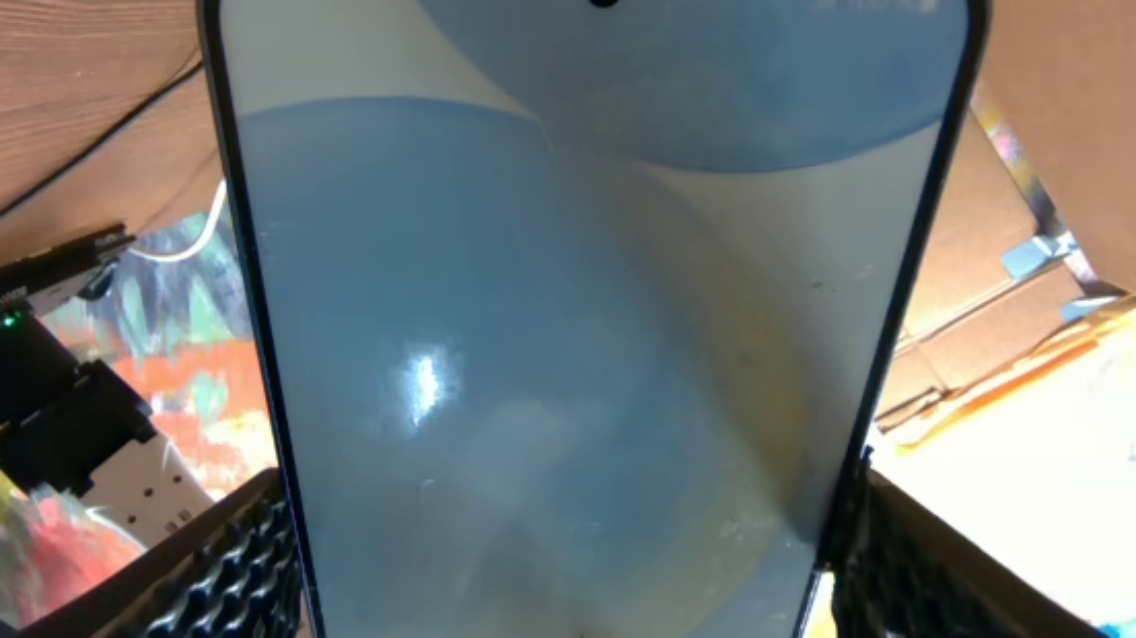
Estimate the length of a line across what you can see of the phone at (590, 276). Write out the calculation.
Actual size ~ 7.5 cm
Edge pixels: (245, 276), (912, 276)
Apparent size = 912 - 245 = 667 px
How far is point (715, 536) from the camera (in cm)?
9.0
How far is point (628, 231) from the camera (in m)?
0.073
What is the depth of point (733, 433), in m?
0.083
